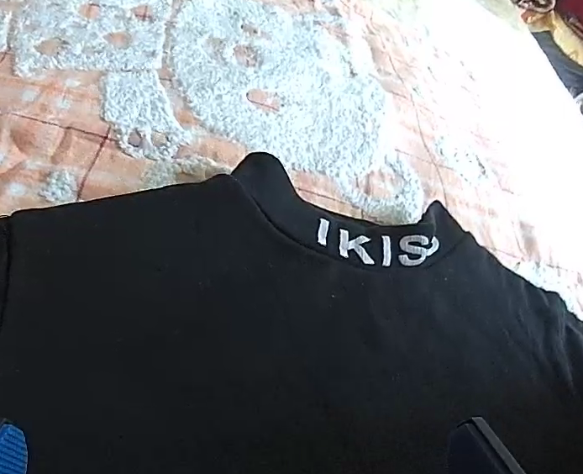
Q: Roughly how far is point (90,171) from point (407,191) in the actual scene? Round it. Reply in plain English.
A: The segment joining point (90,171) and point (407,191) has a length of 22 centimeters.
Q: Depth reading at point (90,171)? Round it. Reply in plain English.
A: Measured from the camera, point (90,171) is 24 centimeters away.
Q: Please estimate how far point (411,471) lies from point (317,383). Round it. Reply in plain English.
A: The real-world distance between point (411,471) and point (317,383) is approximately 6 centimeters.
